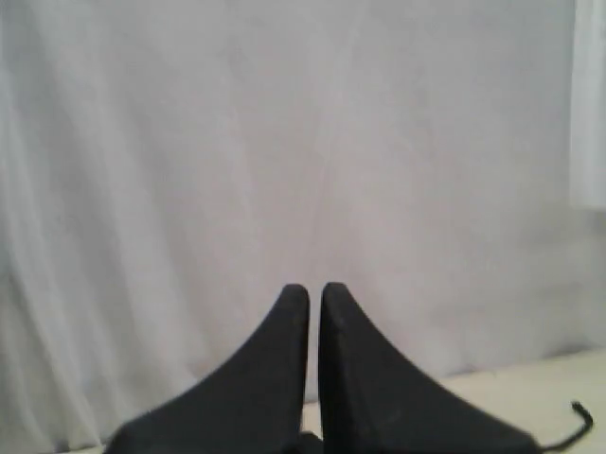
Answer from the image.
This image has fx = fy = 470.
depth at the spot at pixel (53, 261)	78 centimeters
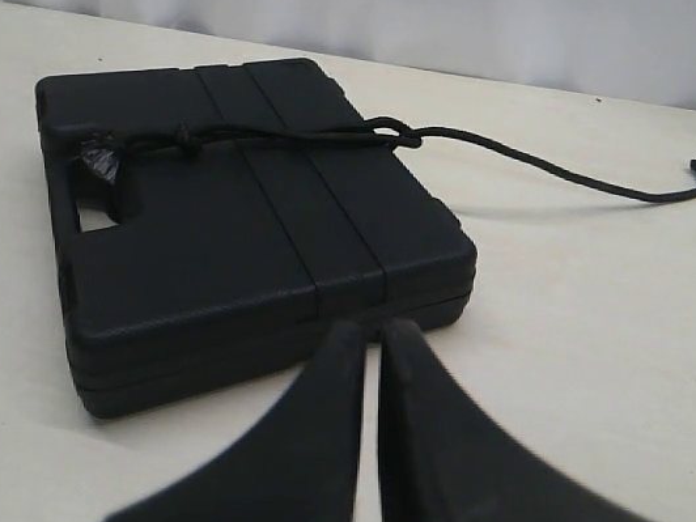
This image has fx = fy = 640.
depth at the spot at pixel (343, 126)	44 centimeters
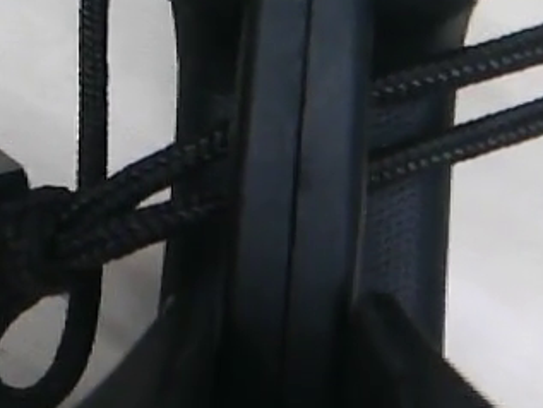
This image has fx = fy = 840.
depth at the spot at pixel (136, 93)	34 centimeters
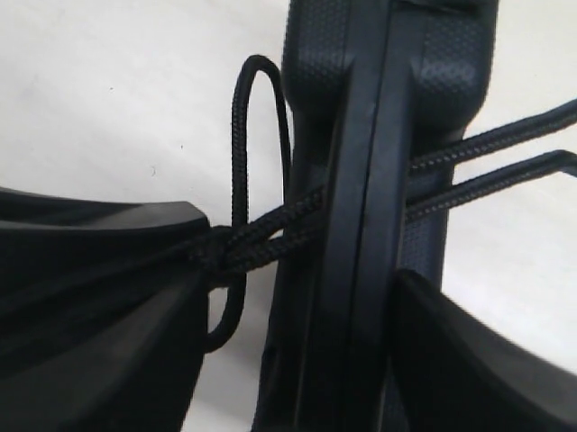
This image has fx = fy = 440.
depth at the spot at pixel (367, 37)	11 centimeters
